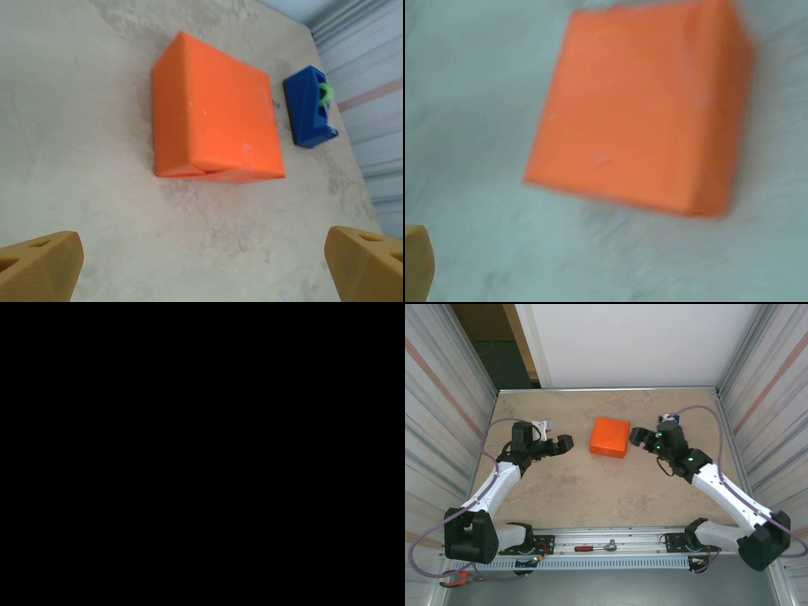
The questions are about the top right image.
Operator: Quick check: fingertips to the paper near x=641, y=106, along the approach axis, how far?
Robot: about 195mm
